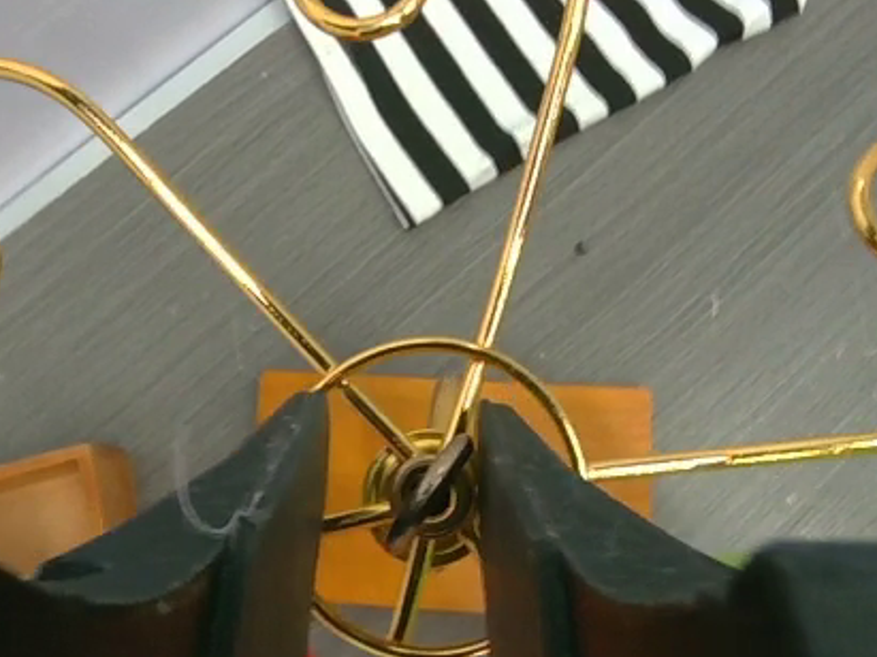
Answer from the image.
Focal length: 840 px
**Question:** How far is the striped cloth at <440, 99> in front of your fingers, counting only the direction they point, in centimetres? No need to be exact. Answer in a sentence.
**Answer:** Ignoring sideways offset, the striped cloth at <440, 99> is ahead of the fingertips along the gripper's axis by 34 centimeters.

**Question:** sideways move needed to align with the striped cloth at <440, 99>, in centimetres? No need to be exact. Answer in a sentence.
**Answer:** With respect to the gripper tips, the lateral displacement of the striped cloth at <440, 99> is 2 centimeters to the right.

